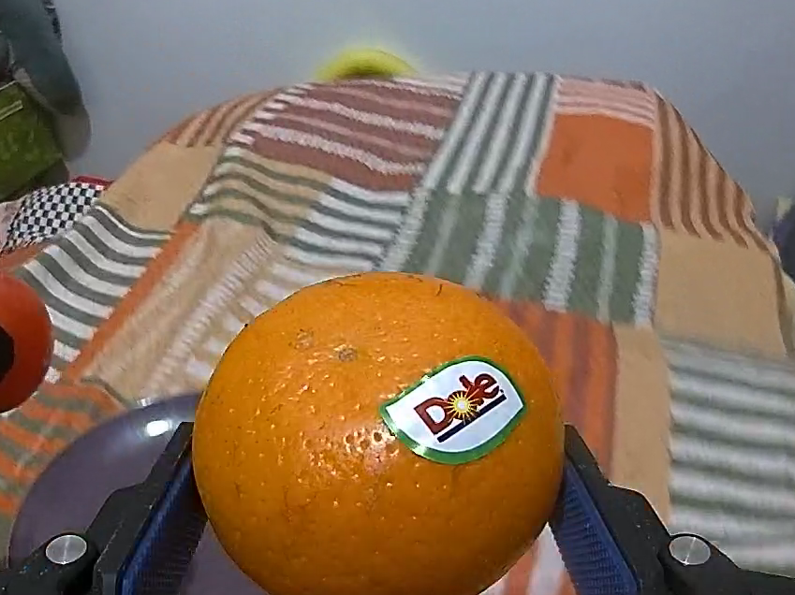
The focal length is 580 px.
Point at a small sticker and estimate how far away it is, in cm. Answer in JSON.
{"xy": [464, 405], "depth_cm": 8.0}
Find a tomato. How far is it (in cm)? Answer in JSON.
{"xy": [2, 299], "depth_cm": 15.0}
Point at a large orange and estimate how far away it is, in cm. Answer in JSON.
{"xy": [376, 439], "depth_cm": 7.7}
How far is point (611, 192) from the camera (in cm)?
49.6
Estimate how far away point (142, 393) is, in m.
0.348
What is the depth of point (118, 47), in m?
1.389
